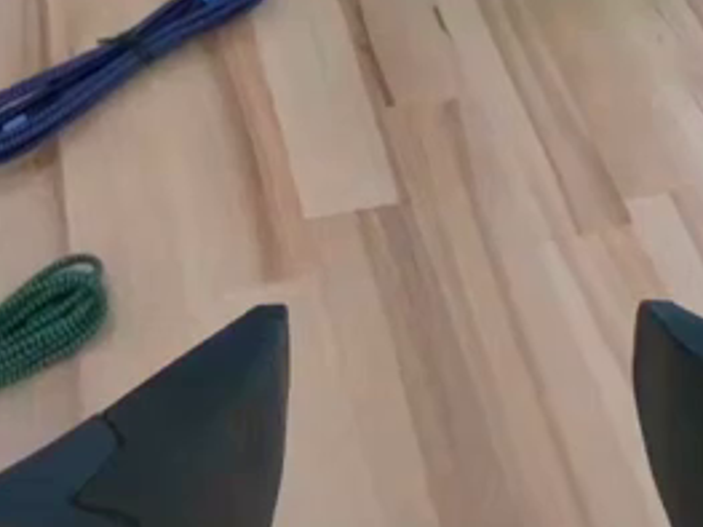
1. Tell me the distance from the camera to the point at (20, 44).
39 cm
2. How far into the scene is the point at (696, 472), counting from the camera?
9 cm
3. what is distance between the point at (129, 113) and the point at (696, 472)
33 cm
4. Is the point at (650, 287) at a shallower depth than the point at (298, 1)?
Yes
5. What depth would a depth sensor at the camera report for the point at (650, 498)?
31 cm
6. Tell me the distance from the viewpoint to the point at (129, 113).
38 cm
7. What distance separates the point at (367, 429) from the camera?
32 cm
